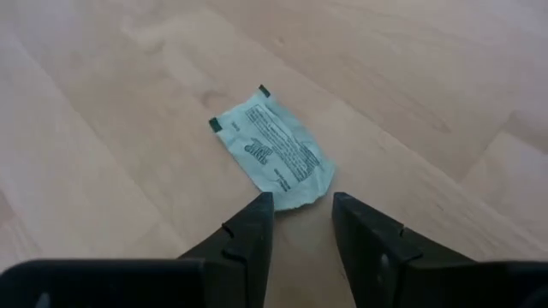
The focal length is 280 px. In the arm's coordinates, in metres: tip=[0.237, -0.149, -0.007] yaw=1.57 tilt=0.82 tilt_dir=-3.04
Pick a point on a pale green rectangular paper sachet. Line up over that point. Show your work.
Pale green rectangular paper sachet: at (274, 150)
Going straight down, the gripper lands at: (302, 204)
Gap right in the image ≈ -0.011 m
Gap up in the image ≈ 0.024 m
Image right, in the arm's axes = (cos(yaw), sin(yaw)) = (cos(1.57), sin(1.57)) = (0.001, 1.000)
Image up, in the arm's axes = (-sin(yaw), cos(yaw)) = (-1.000, 0.001)
Move = gap right × image right + gap up × image up = -0.011 × (0.001, 1.000) + 0.024 × (-1.000, 0.001) = (-0.024, -0.011) m
Target = tip + move = (0.237, -0.149) + (-0.024, -0.011) = (0.213, -0.160) m
Distance to move = √((-0.024)² + (-0.011)²) = 0.026 m
Lined up before moving (within 0.02 m)? 0.026 ≥ 0.02, so no
